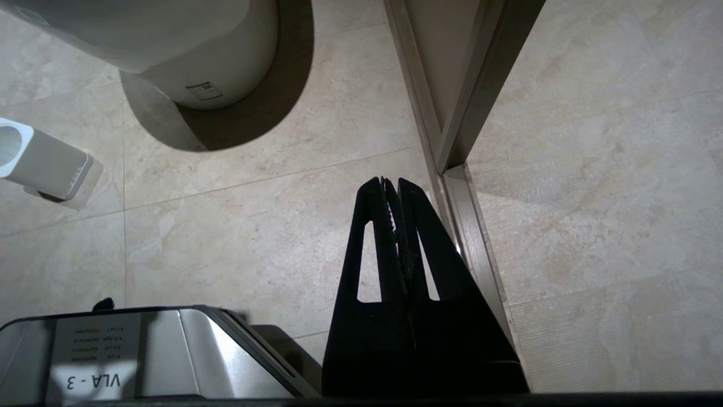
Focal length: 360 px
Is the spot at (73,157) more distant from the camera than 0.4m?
Yes.
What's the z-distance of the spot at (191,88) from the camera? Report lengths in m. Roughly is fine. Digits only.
0.68
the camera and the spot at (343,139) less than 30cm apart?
No.
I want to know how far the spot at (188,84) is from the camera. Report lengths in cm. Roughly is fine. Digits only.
67
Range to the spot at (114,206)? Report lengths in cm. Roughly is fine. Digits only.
73
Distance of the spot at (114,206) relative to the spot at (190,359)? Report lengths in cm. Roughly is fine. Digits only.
48
